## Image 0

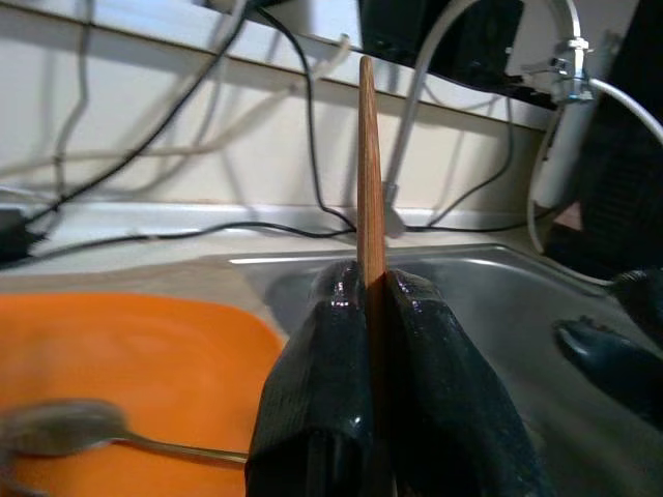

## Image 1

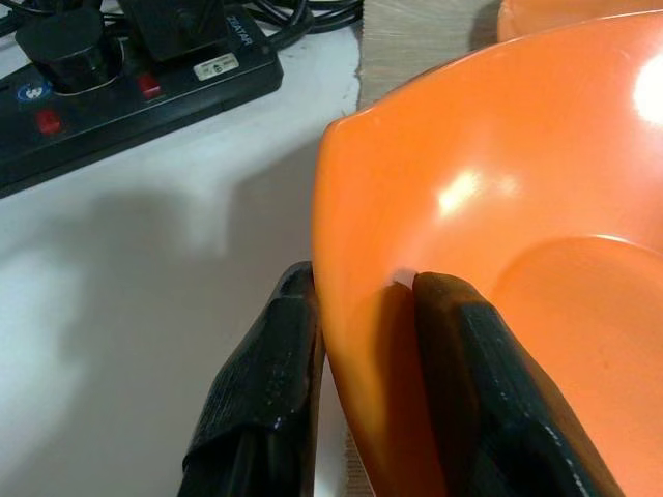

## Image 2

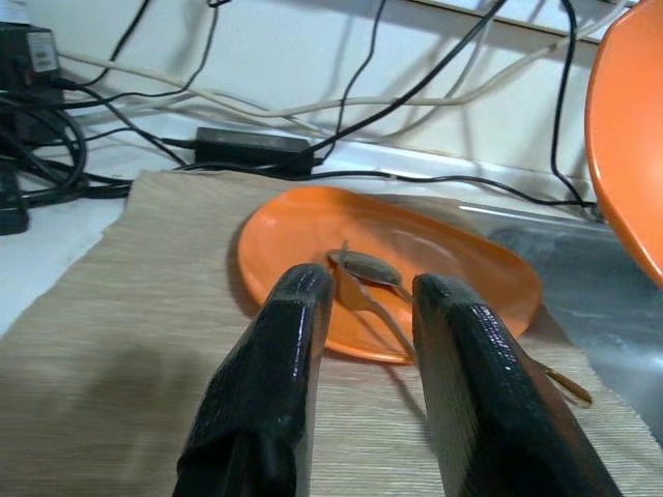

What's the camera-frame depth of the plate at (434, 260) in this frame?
It's 34.8cm away.
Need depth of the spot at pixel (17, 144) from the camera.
The camera is 34.8cm from the spot at pixel (17, 144).
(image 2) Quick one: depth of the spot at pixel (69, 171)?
Maybe 35.7cm.
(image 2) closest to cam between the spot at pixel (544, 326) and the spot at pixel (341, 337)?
The spot at pixel (341, 337) is closer.
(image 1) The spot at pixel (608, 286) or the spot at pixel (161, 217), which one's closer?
The spot at pixel (608, 286) is nearer the lens.
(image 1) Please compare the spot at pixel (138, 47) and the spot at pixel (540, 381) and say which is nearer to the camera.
The spot at pixel (540, 381) is closer.
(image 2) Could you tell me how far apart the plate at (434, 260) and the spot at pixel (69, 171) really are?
32.0cm
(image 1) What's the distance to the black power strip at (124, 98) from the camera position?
The black power strip at (124, 98) sits about 21.8cm away.
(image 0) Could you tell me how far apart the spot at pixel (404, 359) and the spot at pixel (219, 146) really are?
My estimate is 45.7cm.
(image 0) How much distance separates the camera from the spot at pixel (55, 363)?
I'd estimate 24.3cm.
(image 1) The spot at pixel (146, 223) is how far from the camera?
Looks like 19.3cm.
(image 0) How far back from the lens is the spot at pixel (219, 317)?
Its depth is about 31.6cm.
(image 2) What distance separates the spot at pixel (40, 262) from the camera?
Roughly 26.9cm.
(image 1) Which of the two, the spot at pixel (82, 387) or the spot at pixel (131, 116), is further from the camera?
The spot at pixel (131, 116) is the more distant one.
